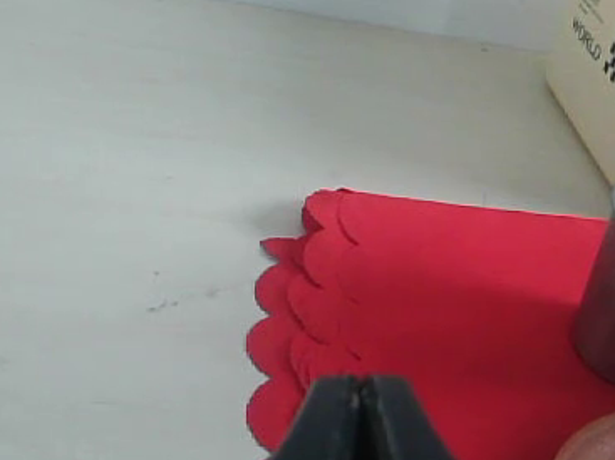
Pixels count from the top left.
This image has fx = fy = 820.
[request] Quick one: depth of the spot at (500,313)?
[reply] 39.2 centimetres
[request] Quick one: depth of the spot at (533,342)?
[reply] 38.0 centimetres
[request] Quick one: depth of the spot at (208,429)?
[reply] 31.4 centimetres
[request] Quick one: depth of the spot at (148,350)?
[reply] 34.0 centimetres
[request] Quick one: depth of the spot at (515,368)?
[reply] 36.3 centimetres
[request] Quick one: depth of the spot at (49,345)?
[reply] 33.5 centimetres
